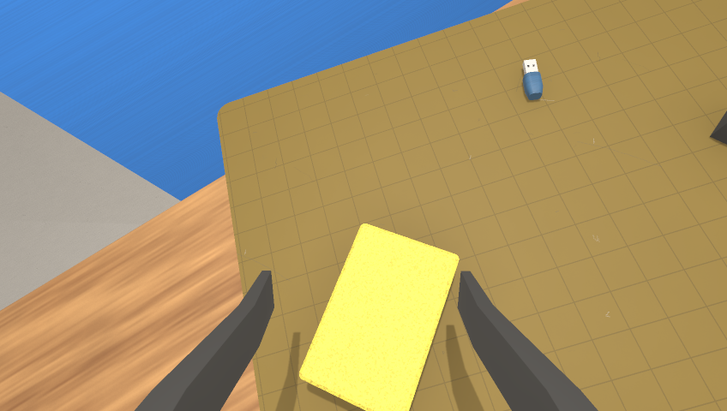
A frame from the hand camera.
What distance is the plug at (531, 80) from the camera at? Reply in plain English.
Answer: The plug at (531, 80) sits 11 in from the camera.
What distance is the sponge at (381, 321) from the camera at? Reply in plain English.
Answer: The sponge at (381, 321) sits 8 in from the camera.
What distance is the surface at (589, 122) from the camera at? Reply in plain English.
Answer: The surface at (589, 122) sits 10 in from the camera.
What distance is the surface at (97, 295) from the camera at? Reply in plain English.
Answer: The surface at (97, 295) sits 11 in from the camera.
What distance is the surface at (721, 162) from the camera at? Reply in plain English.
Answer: The surface at (721, 162) sits 9 in from the camera.
